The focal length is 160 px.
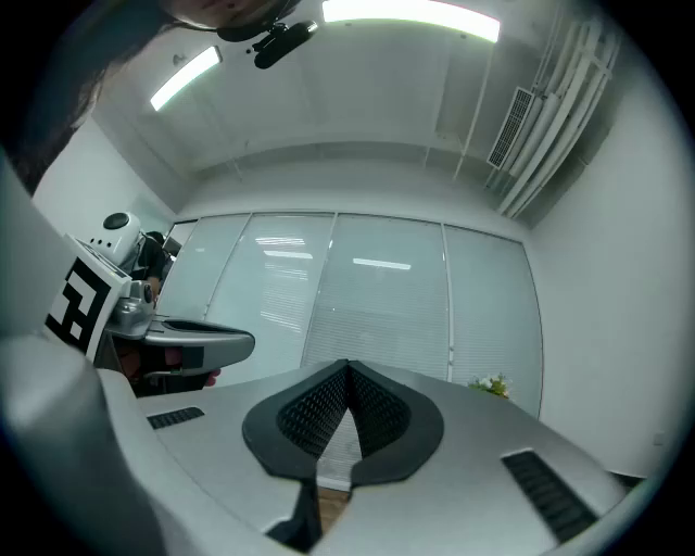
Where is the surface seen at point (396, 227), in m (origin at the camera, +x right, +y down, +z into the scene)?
(0.468, -0.476, 1.508)

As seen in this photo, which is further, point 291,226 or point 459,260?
point 291,226

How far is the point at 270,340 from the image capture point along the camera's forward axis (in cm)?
113.7

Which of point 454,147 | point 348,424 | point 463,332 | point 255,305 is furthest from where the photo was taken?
point 454,147

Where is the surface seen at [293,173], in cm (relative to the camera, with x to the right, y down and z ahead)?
(-76.9, -146.3, 202.6)

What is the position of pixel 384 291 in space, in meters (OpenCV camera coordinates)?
(0.284, 0.114, 1.250)

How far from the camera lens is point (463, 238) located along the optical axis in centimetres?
139.9

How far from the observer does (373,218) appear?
1571mm

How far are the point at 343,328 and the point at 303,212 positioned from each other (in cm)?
126.7

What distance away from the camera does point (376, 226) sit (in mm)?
1526

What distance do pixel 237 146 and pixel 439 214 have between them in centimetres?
298.5

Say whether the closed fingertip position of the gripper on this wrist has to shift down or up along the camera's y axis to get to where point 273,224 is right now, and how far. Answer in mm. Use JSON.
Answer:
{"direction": "up", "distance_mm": 626}

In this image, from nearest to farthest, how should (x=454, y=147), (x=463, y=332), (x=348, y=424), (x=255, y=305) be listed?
(x=348, y=424), (x=463, y=332), (x=255, y=305), (x=454, y=147)

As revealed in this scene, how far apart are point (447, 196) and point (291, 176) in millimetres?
2037

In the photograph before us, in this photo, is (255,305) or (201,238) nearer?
(255,305)

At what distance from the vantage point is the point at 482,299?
3.723 ft

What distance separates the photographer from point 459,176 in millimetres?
1815

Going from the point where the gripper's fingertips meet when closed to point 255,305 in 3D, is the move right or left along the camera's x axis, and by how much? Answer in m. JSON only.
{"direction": "left", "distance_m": 0.772}

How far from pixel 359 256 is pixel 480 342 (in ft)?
3.92

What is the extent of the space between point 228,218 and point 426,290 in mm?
2395

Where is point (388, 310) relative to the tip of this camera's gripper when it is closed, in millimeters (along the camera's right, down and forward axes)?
(304, 194, 1082)

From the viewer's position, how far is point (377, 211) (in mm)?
1589

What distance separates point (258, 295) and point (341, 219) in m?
1.05

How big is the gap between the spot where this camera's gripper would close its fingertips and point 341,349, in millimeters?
1090

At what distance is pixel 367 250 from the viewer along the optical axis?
4.655ft

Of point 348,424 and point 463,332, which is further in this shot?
point 463,332

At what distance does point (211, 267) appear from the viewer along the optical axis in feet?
4.82
